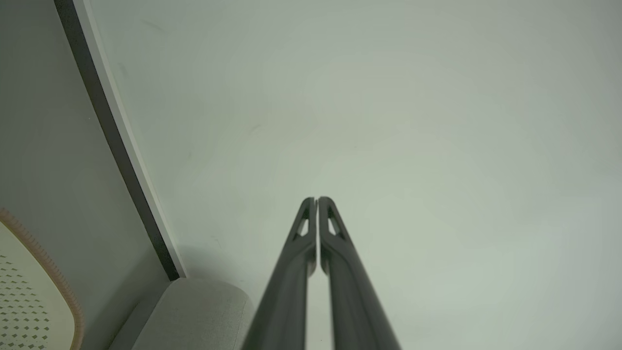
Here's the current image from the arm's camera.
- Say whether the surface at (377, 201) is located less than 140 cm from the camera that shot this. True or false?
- true
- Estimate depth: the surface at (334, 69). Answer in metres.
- 0.496 m
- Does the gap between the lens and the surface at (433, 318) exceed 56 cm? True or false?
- true
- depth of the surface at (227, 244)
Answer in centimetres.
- 75.3 cm
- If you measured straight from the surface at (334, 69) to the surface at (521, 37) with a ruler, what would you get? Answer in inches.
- 15.5 in
